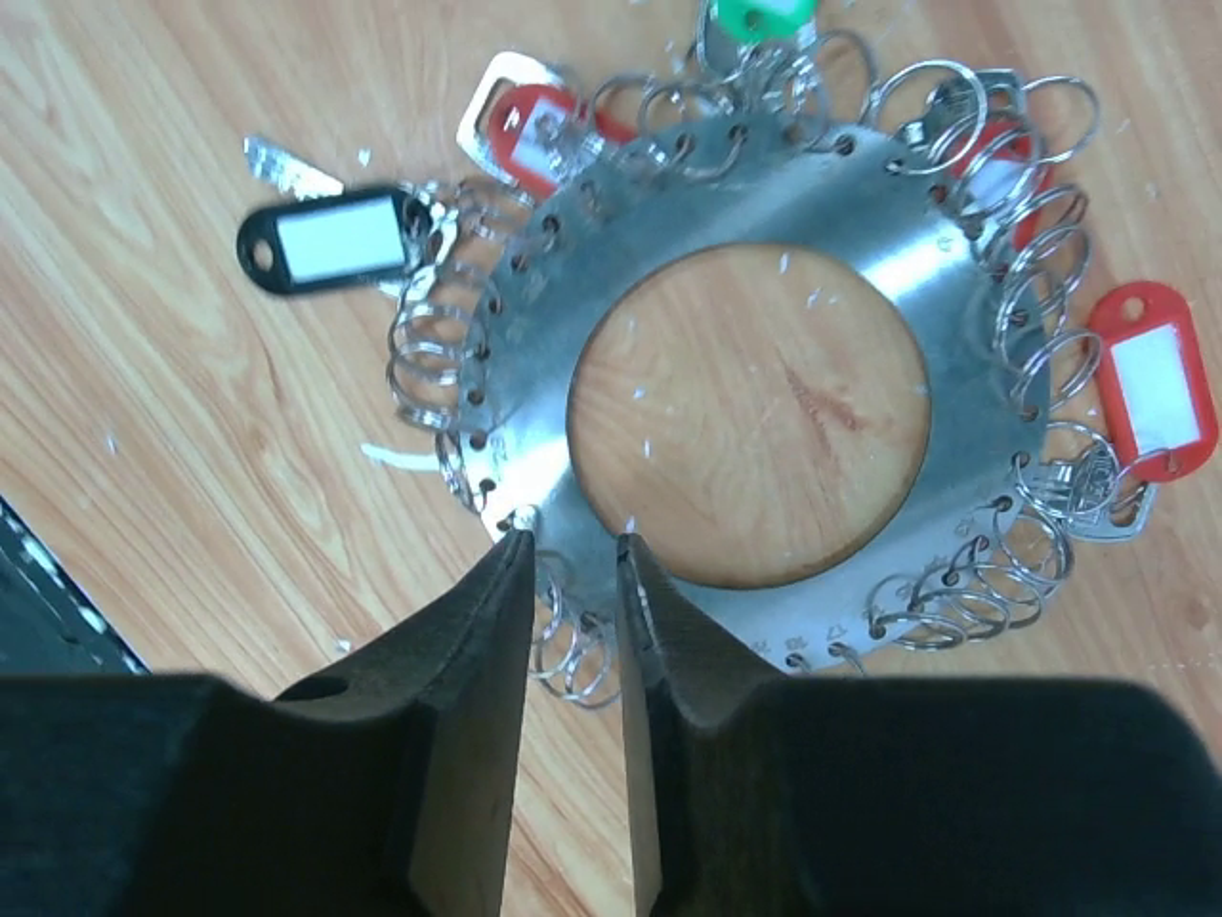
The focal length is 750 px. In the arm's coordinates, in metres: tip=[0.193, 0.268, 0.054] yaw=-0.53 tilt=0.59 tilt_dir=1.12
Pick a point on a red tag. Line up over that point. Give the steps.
Red tag: pixel (1156, 396)
Spot straight below the gripper: (587, 486)
Gap right in the image ≈ 0.133 m
Gap up in the image ≈ 0.027 m
Image right, in the arm's axes = (cos(yaw), sin(yaw)) = (cos(-0.53), sin(-0.53)) = (0.863, -0.506)
Image up, in the arm's axes = (-sin(yaw), cos(yaw)) = (0.506, 0.863)
Move = gap right × image right + gap up × image up = 0.133 × (0.863, -0.506) + 0.027 × (0.506, 0.863) = (0.128, -0.044) m
Target = tip + move = (0.193, 0.268) + (0.128, -0.044) = (0.321, 0.224) m
Length of the move = √(0.128² + (-0.044)²) = 0.135 m
Lined up to begin with (within 0.02 m)? 0.135 ≥ 0.02, so no
